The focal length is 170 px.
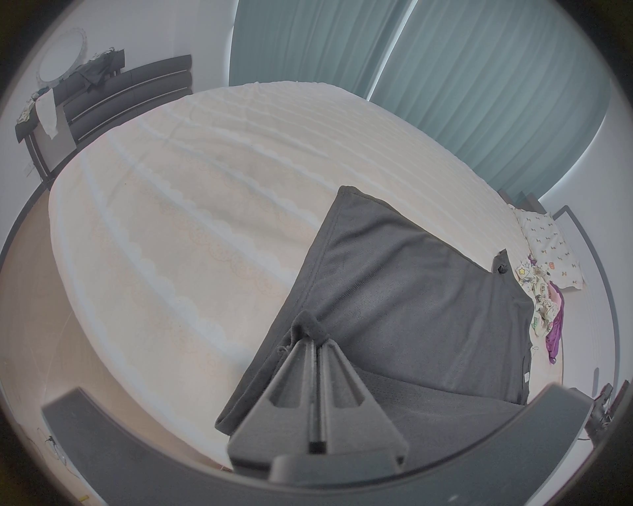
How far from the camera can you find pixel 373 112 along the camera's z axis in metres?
0.650

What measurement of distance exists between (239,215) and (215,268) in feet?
0.213

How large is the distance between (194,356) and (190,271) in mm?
72

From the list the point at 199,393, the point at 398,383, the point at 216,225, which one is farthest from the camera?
the point at 216,225

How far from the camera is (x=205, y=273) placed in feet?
0.438

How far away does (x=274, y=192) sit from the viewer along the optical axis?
203mm

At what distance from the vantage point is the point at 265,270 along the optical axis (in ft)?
0.496

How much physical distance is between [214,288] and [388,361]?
6.60 inches

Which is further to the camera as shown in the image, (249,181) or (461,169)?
(461,169)

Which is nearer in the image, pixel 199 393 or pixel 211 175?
pixel 199 393

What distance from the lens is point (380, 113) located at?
2.255 feet

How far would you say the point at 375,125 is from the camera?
1.666ft

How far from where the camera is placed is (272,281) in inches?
5.82

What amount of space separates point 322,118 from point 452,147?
4.458ft

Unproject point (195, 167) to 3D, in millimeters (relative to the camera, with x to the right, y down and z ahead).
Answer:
(-166, -117, 190)

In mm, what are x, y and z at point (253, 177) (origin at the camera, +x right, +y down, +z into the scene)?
(-83, -100, 208)

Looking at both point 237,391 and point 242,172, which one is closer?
point 237,391

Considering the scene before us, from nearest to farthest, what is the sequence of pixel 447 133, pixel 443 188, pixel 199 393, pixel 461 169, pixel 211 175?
pixel 199 393 → pixel 211 175 → pixel 443 188 → pixel 461 169 → pixel 447 133

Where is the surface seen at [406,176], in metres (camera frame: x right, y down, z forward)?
(0.206, -0.176, 0.343)

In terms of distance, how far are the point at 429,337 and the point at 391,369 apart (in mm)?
63

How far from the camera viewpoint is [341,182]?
9.86 inches

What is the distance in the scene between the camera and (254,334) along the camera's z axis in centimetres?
12.2

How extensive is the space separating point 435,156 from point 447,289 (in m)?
0.662
